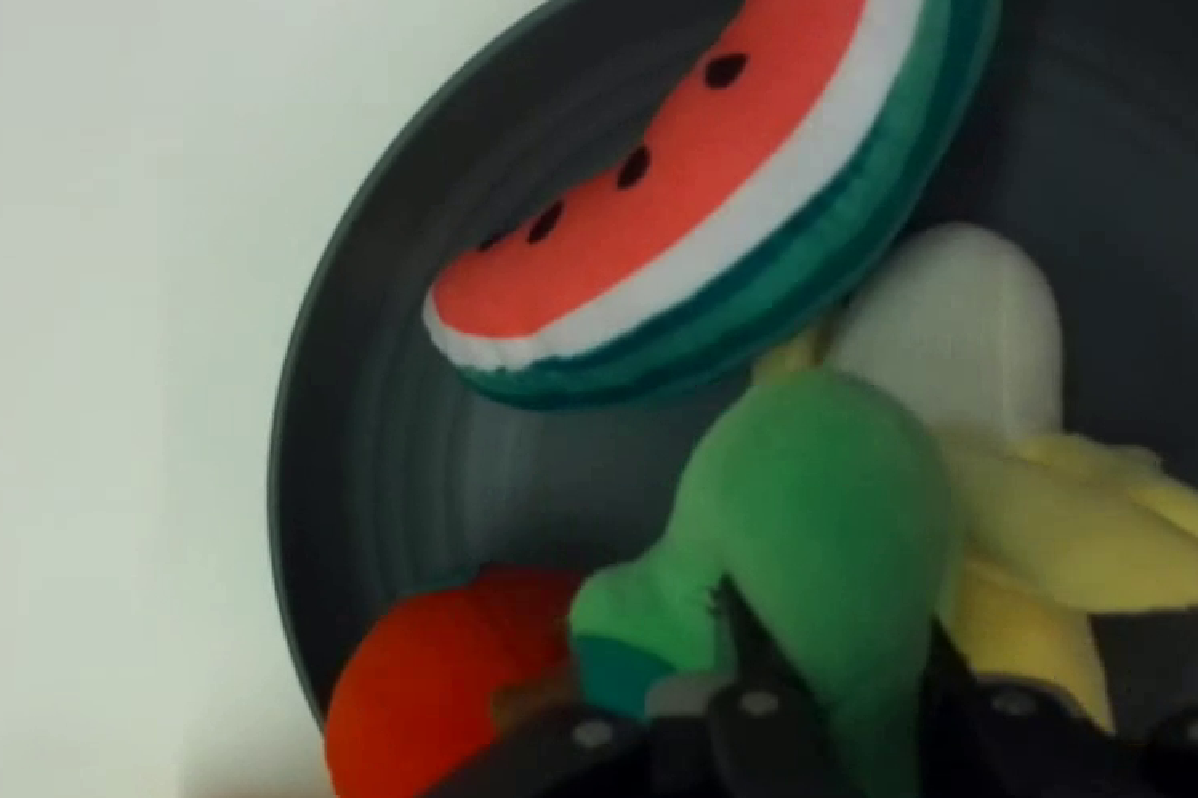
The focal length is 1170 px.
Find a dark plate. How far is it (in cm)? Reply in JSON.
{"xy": [1179, 157], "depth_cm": 24.1}
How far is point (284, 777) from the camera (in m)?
0.319
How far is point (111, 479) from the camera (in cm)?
30.4
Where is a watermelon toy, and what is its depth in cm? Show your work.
Pixel: (681, 261)
Edge pixels: (671, 93), (856, 282)
Size in pixels = √((856 - 671)² + (282 - 93)²) = 264 px
Real size ≈ 4.7 cm
Distance = focal length × real size / size in pixels = 1170 × 4.7 / 264 = 20.8 cm
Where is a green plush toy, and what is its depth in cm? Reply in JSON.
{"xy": [817, 521], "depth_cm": 15.4}
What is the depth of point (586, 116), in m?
0.250
